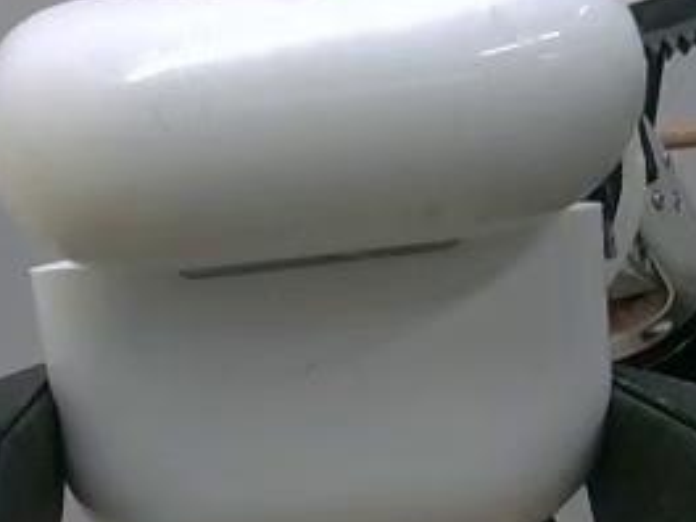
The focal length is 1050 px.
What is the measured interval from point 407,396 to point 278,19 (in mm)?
33

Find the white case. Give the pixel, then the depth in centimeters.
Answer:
(315, 251), 8.1 centimeters

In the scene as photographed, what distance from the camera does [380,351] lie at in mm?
88

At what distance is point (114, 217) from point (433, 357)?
0.03m

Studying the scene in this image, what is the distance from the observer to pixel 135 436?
88 millimetres

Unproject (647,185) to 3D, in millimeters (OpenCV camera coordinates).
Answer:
(75, -18, 276)

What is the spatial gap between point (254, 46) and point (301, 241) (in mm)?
15

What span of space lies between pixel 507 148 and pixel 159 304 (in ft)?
0.10

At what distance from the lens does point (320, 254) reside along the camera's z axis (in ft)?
0.27

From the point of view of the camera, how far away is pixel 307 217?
77mm

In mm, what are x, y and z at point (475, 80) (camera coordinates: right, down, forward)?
(9, -12, 75)

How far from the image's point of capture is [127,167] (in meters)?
0.07

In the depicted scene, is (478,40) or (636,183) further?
(636,183)

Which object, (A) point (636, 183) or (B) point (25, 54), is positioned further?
(A) point (636, 183)

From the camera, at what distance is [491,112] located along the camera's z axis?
0.247 ft

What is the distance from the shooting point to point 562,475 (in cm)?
9.3

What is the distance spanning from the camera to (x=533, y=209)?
8.2 cm
